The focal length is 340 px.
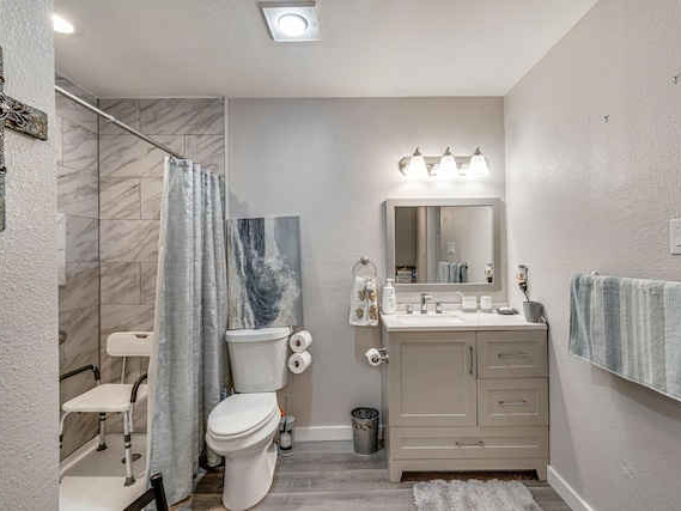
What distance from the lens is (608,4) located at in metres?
1.40

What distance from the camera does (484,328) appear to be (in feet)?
6.20

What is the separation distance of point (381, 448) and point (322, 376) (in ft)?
1.99

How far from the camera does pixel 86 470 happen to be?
6.84 feet

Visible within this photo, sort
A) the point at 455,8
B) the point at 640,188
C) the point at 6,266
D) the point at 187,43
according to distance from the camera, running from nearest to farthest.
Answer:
the point at 6,266 → the point at 640,188 → the point at 455,8 → the point at 187,43

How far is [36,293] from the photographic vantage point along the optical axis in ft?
2.71

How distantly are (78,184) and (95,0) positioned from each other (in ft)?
3.76

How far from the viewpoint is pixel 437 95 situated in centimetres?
237

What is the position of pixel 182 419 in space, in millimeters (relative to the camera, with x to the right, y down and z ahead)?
(-823, 857, 1812)

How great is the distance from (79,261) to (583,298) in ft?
9.36

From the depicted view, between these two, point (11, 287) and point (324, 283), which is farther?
point (324, 283)

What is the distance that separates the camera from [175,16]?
1.62 m

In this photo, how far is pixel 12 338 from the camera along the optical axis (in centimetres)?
77

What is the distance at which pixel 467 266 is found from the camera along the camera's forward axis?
2.40 m

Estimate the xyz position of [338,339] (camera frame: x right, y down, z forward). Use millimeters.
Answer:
(-13, 593, 2422)

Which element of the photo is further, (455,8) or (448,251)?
(448,251)

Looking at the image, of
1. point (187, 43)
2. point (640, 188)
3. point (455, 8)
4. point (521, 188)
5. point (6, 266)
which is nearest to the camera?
point (6, 266)

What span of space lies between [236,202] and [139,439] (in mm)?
1751

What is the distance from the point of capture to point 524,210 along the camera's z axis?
6.99 feet

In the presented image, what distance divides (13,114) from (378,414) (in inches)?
90.3

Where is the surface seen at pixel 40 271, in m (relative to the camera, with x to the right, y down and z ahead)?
(-0.72, 0.04, 0.84)

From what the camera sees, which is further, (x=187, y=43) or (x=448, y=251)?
(x=448, y=251)

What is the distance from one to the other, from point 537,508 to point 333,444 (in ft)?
4.05
